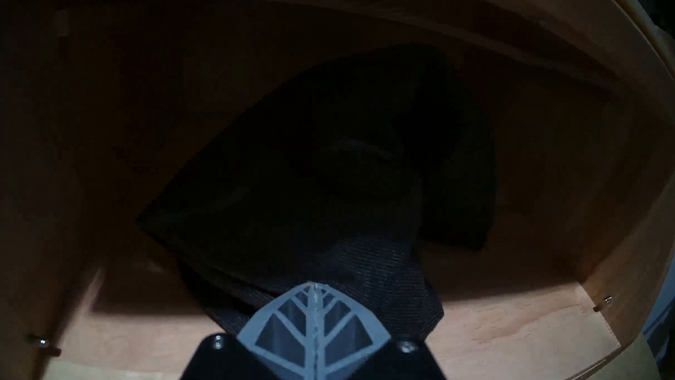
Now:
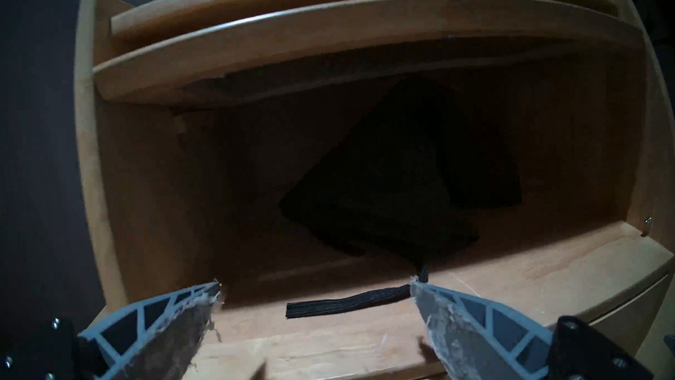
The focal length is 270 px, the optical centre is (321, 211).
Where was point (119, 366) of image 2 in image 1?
on the gripper
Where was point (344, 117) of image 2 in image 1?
[313, 51]
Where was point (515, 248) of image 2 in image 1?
[467, 292]
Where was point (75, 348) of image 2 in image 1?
on the gripper
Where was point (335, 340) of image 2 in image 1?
out of view
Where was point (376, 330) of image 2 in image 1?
out of view
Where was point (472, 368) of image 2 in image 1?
moved
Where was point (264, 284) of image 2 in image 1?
[153, 278]
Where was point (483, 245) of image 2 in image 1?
[434, 278]
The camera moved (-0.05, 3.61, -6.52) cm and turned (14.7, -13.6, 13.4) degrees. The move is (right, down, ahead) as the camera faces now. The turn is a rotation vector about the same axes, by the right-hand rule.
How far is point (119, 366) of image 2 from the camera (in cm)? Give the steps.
In image 1: it moves with the camera, so can't triangulate
Estimated depth ~ 5.4 cm
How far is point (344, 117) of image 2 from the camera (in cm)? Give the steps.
In image 1: (313, 51)
Lens distortion: too large to triangulate
Estimated depth ~ 42.5 cm
